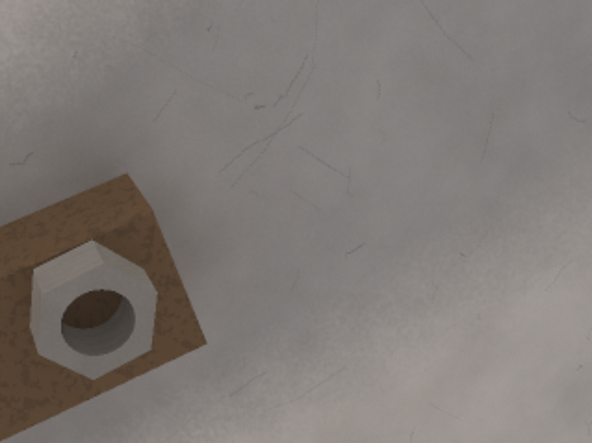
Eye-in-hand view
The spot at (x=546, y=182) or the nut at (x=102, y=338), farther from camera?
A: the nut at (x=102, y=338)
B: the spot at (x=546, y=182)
B

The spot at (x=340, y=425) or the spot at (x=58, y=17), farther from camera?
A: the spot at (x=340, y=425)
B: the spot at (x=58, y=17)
A

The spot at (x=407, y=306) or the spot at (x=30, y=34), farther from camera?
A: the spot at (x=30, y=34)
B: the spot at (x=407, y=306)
B

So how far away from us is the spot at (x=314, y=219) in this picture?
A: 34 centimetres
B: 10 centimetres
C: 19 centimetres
A

